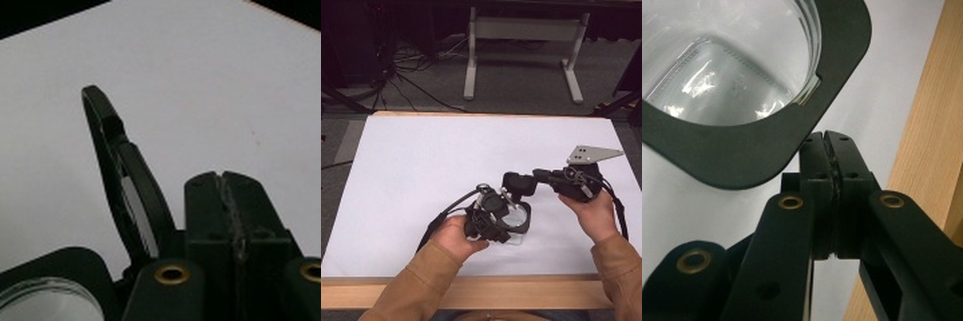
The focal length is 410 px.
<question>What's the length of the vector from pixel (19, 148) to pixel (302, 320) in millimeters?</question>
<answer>My estimate is 333 mm.</answer>
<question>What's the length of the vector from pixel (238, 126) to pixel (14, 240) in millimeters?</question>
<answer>Approximately 201 mm.</answer>
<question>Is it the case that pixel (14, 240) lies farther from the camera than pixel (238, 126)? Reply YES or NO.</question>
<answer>NO</answer>
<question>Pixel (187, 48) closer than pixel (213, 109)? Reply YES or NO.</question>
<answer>NO</answer>
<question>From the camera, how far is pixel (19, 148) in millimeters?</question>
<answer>It's about 360 mm away.</answer>
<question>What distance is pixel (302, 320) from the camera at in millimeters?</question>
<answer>60 mm.</answer>
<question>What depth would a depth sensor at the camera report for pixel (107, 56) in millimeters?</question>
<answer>Close to 461 mm.</answer>
